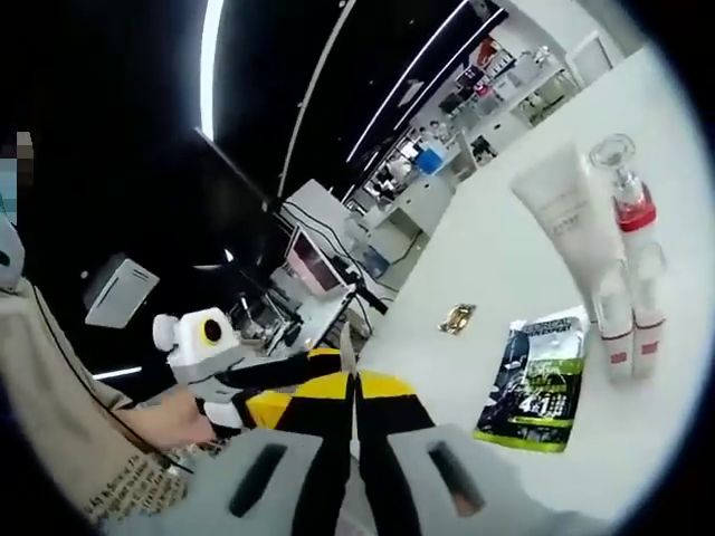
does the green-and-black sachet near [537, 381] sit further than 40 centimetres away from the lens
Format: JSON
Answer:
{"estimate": false}
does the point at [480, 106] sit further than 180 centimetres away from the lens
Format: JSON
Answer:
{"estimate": true}
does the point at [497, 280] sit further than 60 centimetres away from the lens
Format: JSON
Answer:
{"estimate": false}
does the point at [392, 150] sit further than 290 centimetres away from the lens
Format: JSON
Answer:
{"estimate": true}
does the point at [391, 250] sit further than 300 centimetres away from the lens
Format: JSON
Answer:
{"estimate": true}
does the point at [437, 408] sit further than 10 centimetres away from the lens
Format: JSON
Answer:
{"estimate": true}
